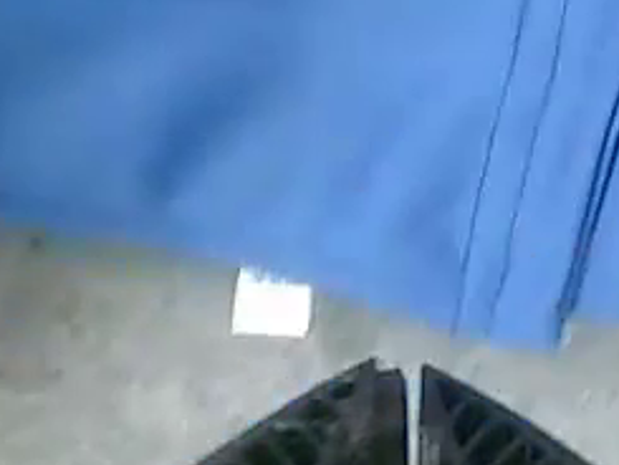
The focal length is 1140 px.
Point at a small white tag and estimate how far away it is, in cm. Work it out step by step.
Position in the image: (269, 307)
Opposite edges: (233, 301), (311, 306)
Apparent size = sqrt((311 - 233)^2 + (306 - 301)^2) = 78 px
True size ≈ 1.6 cm
Depth = focal length * true size / apparent size = 1140 * 1.6 / 78 = 23.4 cm
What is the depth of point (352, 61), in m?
0.209
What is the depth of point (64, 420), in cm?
24.2
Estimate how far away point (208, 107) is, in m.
0.214
